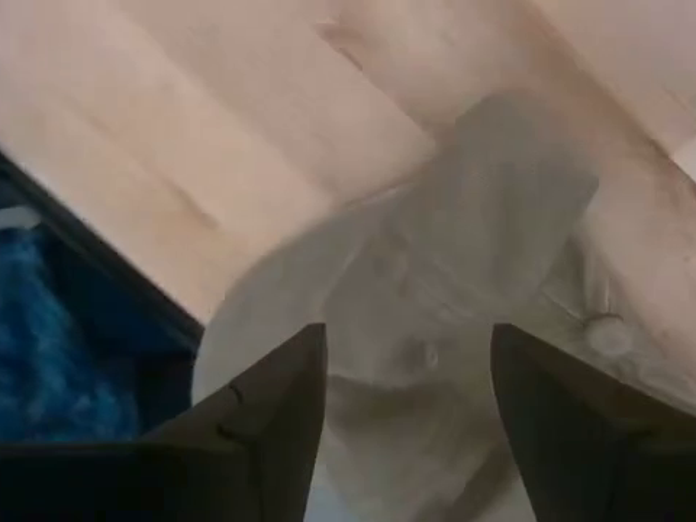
From where the picture was taken, the hat at (476, 218) is about 0.165 metres away.
The depth at point (444, 477) is 0.183 metres.
The distance between the lens and point (47, 187) is 0.251 metres.
Of point (432, 451) and point (109, 219), nearest the camera position is point (432, 451).
The camera's distance to point (572, 221) comes out to 0.159 metres.
From point (47, 187) to point (145, 52) it is 0.101 metres.
